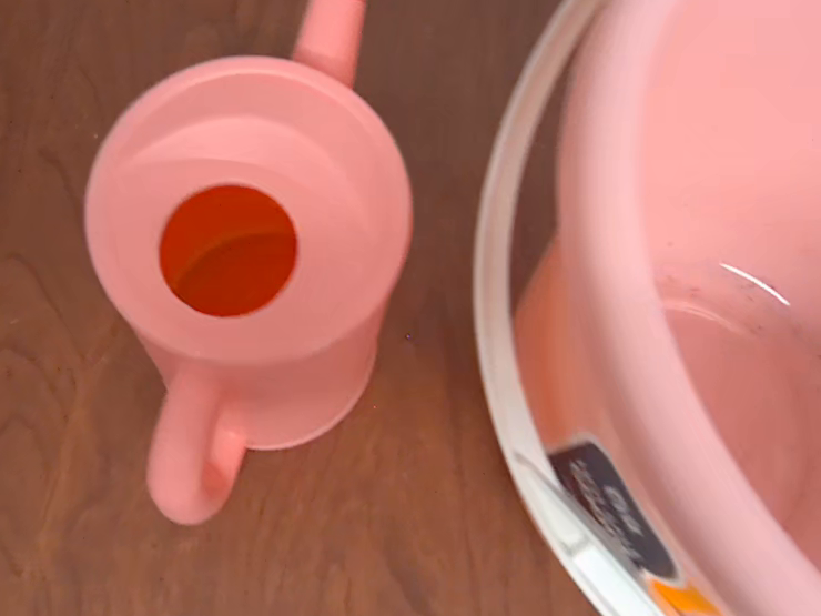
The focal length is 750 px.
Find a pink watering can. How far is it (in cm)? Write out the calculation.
Location: (249, 216)
Opposite edges: (87, 195), (411, 202)
Span in the image = sqrt((411 - 87)^2 + (202 - 195)^2) = 324 px
Actual span ≈ 9.8 cm
Depth = focal length * actual span / span in the image = 750 * 9.8 / 324 = 22.7 cm
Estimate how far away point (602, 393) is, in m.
0.150
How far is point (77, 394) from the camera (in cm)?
32.1
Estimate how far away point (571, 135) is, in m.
0.165
